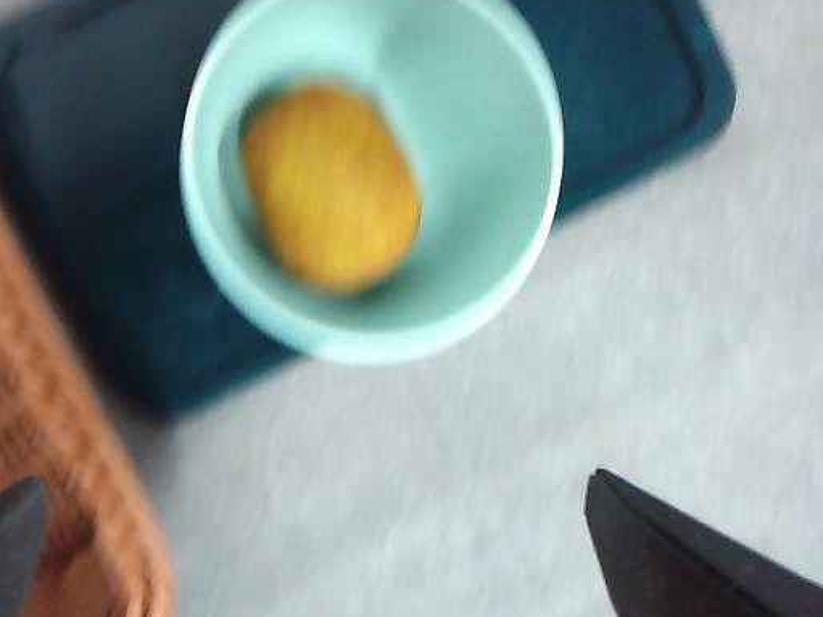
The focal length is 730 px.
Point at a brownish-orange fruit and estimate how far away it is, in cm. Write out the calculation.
Location: (332, 187)
Opposite edges: (296, 89), (369, 285)
Size in pixels = √((369 - 296)² + (285 - 89)²) = 209 px
Actual size ≈ 7.2 cm
Depth = focal length × actual size / size in pixels = 730 × 7.2 / 209 = 25.1 cm
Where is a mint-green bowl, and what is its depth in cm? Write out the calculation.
Location: (485, 92)
Opposite edges: (184, 123), (559, 185)
Size in pixels = √((559 - 184)² + (185 - 123)²) = 380 px
Actual size ≈ 12.2 cm
Depth = focal length × actual size / size in pixels = 730 × 12.2 / 380 = 23.4 cm
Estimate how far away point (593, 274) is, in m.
0.296
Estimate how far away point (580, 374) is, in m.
0.297
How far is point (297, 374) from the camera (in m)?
0.293
